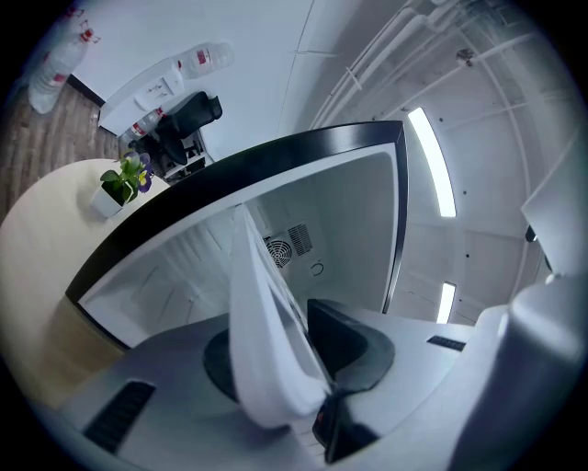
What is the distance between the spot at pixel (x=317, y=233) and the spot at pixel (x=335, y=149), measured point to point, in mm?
Estimated: 279 mm.

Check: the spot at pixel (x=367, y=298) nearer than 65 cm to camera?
yep

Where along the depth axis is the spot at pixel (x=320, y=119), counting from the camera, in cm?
Depth: 215.6 cm.

